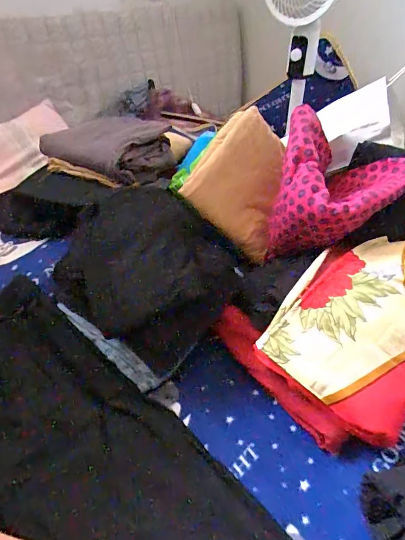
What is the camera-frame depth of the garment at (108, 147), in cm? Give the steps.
Edge pixels: (40, 150), (171, 150)
Real size parallel to the image plane ≈ 32.2 cm
Size in the image = 171 − 40 = 131 px
Focal length ≈ 370 px
Distance from the camera = focal length × real size ÷ size in the image = 370 × 32.2 ÷ 131 = 90.9 cm
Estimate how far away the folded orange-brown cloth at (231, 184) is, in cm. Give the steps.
Edge pixels: (184, 181), (265, 253)
Real size parallel to the image plane ≈ 23.7 cm
Size in the image = √((265 − 184)² + (253 − 181)²) = 108 px
Distance from the camera = focal length × real size ÷ size in the image = 370 × 23.7 ÷ 108 = 81.2 cm
